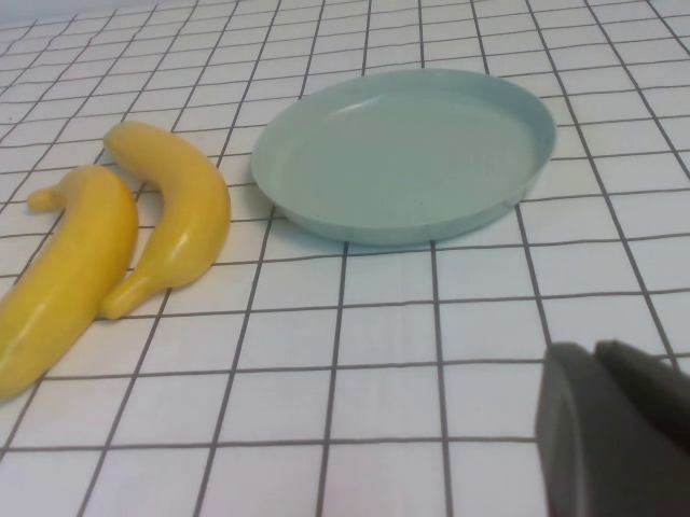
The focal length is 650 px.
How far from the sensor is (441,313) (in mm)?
343

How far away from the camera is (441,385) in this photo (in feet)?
1.00

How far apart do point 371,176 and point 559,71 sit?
0.21 m

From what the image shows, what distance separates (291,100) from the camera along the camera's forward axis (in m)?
0.58

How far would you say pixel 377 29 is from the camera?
68.6 centimetres

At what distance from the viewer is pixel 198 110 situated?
1.938 ft

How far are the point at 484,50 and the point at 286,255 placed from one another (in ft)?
1.06

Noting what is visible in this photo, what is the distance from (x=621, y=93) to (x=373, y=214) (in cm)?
23.2

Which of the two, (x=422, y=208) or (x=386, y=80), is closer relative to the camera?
(x=422, y=208)

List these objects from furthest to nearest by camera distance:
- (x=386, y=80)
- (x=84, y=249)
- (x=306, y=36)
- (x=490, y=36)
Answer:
(x=306, y=36)
(x=490, y=36)
(x=386, y=80)
(x=84, y=249)

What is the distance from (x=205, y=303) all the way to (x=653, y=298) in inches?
9.44

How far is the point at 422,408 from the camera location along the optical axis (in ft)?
0.97

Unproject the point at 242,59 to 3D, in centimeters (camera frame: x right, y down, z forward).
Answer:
(-10.3, -21.8, 67.3)

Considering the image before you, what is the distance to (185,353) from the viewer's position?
347mm

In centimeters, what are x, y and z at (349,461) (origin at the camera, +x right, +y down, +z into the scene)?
(0.3, 8.1, 28.1)

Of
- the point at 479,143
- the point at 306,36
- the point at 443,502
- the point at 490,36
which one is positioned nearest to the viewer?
the point at 443,502

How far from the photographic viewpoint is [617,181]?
41.2cm

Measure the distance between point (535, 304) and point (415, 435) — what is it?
101 millimetres

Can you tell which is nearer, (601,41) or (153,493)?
(153,493)

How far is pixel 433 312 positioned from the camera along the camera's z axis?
0.34 meters

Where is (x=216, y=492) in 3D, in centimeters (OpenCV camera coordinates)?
(-5.4, 9.3, 27.9)

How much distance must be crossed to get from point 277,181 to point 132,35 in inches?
17.40

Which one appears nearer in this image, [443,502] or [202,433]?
[443,502]
